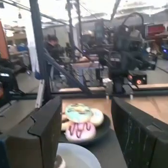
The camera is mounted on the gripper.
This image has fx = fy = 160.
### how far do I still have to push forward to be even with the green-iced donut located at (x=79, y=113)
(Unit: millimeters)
308 millimeters

